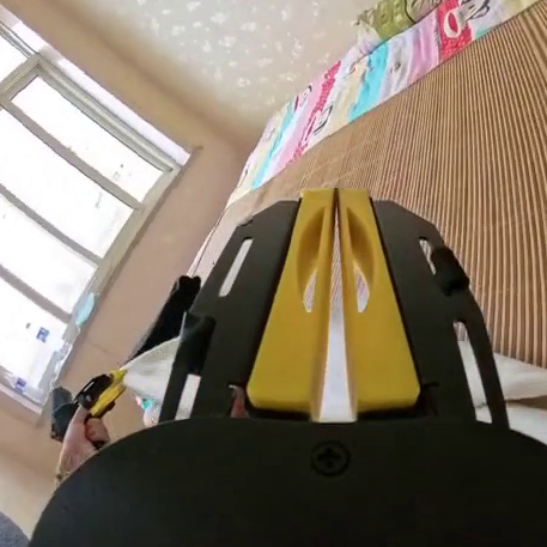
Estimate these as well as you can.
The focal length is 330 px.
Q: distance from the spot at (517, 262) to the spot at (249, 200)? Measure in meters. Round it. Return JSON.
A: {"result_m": 1.2}
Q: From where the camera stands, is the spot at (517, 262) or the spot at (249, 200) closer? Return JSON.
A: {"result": "spot at (517, 262)"}
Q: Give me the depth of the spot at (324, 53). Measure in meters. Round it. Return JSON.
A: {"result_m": 1.4}
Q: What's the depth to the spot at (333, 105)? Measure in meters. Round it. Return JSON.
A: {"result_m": 1.1}
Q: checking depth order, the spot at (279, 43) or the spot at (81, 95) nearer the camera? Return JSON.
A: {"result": "spot at (279, 43)"}
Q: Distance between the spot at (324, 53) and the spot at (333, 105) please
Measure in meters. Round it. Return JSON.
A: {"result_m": 0.6}
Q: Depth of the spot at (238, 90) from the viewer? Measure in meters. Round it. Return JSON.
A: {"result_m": 1.9}
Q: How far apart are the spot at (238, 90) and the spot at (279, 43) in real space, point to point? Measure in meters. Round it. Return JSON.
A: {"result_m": 0.5}
